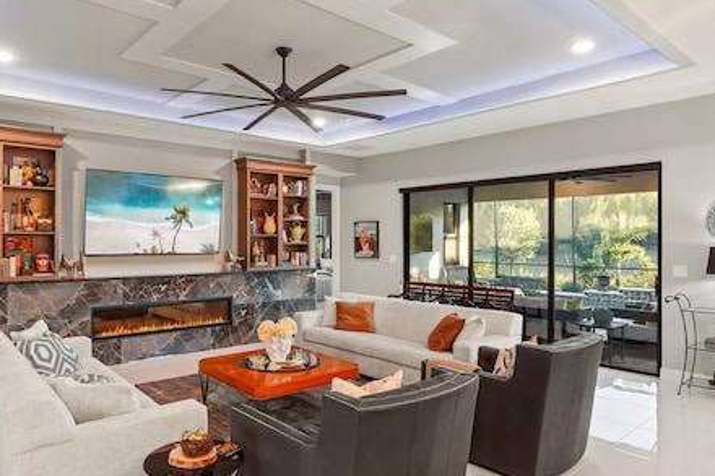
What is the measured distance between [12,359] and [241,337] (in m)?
4.46

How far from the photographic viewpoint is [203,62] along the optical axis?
476cm

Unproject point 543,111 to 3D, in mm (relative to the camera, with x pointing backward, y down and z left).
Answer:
(-6238, -1440, -2080)

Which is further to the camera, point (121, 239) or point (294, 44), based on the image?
point (121, 239)

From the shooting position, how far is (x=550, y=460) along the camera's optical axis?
10.9 feet

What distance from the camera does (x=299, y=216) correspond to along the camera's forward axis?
25.9ft

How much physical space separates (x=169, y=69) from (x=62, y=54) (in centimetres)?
95

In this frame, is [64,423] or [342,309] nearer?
[64,423]

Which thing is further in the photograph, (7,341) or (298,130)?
(298,130)

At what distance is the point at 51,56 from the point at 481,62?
403 cm

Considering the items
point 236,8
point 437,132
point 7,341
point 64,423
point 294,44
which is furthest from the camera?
point 437,132

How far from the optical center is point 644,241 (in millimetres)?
6294

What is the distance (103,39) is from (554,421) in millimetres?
4436

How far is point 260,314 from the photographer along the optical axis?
7.34 m

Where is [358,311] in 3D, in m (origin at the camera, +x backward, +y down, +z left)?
(-6.12, 0.87, 0.02)

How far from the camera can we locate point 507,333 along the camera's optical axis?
17.5 ft

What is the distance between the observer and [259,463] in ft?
7.66

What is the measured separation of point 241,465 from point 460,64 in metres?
4.25

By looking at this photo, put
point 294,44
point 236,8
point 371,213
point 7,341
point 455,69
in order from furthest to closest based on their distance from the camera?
point 371,213
point 455,69
point 294,44
point 236,8
point 7,341

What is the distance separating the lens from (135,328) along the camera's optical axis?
6.08 m

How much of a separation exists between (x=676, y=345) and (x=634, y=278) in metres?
0.83

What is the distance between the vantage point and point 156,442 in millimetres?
2456

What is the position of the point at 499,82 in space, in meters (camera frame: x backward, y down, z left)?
(-5.86, -1.68, -1.50)
